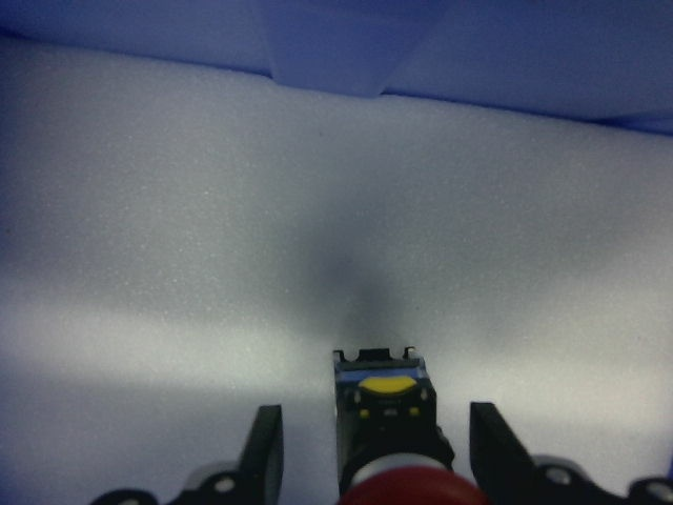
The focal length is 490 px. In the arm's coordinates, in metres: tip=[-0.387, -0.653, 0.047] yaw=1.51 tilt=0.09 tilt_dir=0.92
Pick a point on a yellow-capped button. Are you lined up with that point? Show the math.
Yellow-capped button: at (398, 384)
Spot straight below the gripper: (368, 405)
Offset right in the image ≈ 0.003 m
Offset up in the image ≈ 0.025 m
Image right, in the arm's axes = (cos(yaw), sin(yaw)) = (cos(1.51), sin(1.51)) = (0.061, 0.998)
Image up, in the arm's axes = (-sin(yaw), cos(yaw)) = (-0.998, 0.061)
Move = offset right · image right + offset up · image up = 0.003 · (0.061, 0.998) + 0.025 · (-0.998, 0.061) = (-0.025, 0.005) m
New position = tip + move = (-0.387, -0.653) + (-0.025, 0.005) = (-0.412, -0.648) m
Length of the move = √((-0.025)² + 0.005²) = 0.025 m
Lined up (within 0.02 m)? 0.025 ≥ 0.02, so no
